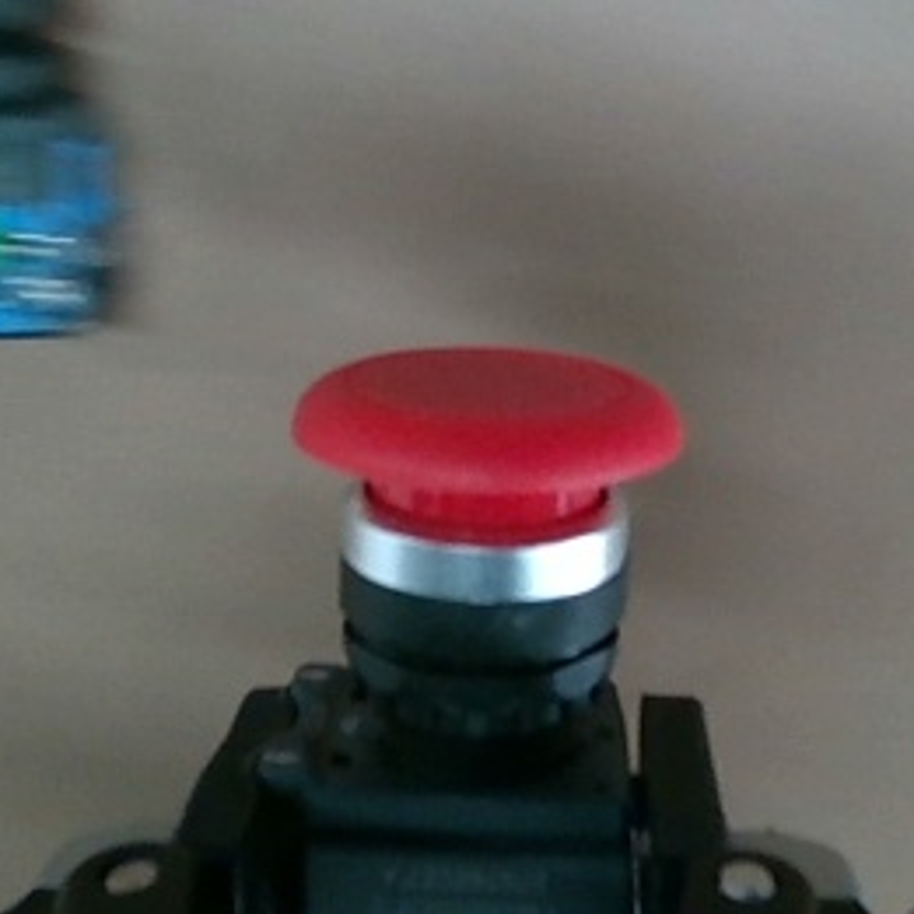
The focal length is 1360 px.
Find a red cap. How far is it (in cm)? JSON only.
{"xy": [474, 439], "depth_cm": 13.6}
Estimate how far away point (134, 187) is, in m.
0.257
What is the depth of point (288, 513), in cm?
27.3
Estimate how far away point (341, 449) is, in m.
0.137
